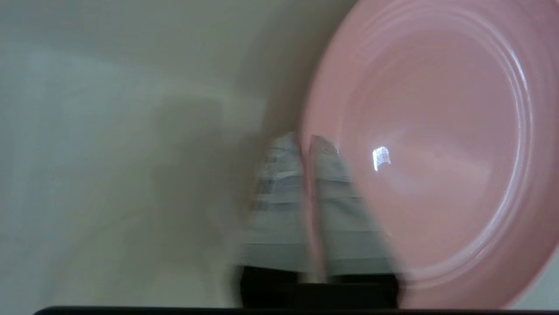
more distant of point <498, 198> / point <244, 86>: point <498, 198>
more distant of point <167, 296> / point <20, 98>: point <167, 296>
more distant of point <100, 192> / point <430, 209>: point <430, 209>
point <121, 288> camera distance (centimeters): 13
